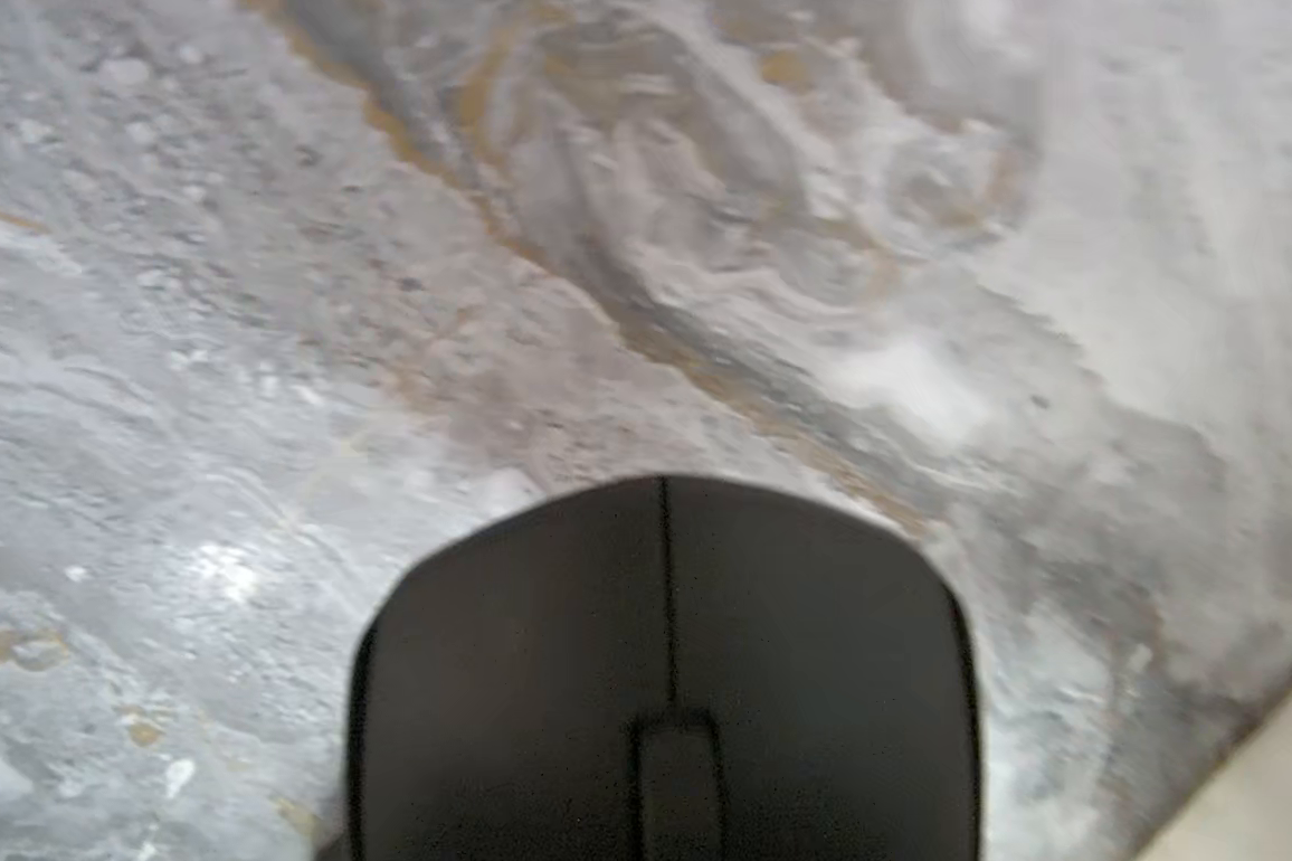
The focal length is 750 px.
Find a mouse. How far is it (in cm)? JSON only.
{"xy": [663, 713], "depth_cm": 5.9}
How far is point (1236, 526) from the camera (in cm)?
17.7
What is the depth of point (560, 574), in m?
0.059
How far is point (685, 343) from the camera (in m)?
0.137
